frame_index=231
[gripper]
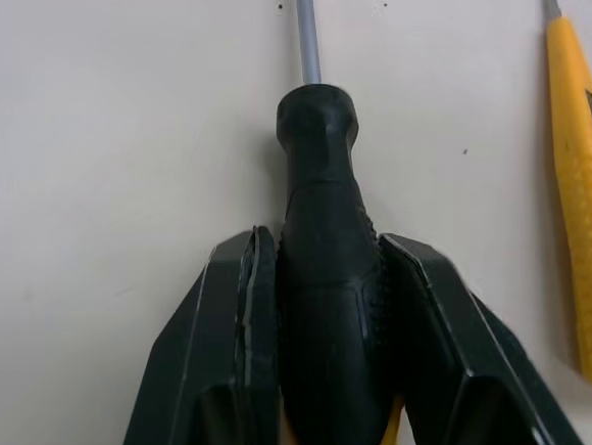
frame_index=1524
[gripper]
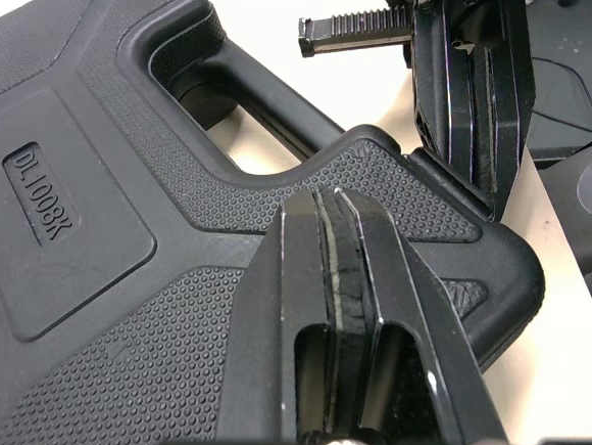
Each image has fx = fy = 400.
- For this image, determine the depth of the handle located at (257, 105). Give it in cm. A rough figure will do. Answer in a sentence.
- The handle located at (257, 105) sits about 19 cm away.
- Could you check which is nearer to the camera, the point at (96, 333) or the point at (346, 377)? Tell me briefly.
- Looks like the point at (346, 377).
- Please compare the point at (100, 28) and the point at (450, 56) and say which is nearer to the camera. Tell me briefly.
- Should be the point at (450, 56).
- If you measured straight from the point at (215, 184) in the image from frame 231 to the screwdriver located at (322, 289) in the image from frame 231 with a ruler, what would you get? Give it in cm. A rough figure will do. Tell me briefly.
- Roughly 5 cm.
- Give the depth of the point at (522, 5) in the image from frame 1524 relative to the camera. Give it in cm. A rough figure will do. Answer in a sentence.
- Its depth is about 13 cm.
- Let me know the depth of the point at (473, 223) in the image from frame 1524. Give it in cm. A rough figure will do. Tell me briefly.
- Estimated at 11 cm.
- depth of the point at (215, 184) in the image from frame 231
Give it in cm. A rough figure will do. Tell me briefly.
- Roughly 11 cm from the viewpoint.
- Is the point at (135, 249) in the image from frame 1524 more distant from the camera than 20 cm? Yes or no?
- No
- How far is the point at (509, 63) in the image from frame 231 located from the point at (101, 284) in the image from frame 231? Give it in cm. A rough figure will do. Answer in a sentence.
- That's roughly 14 cm.
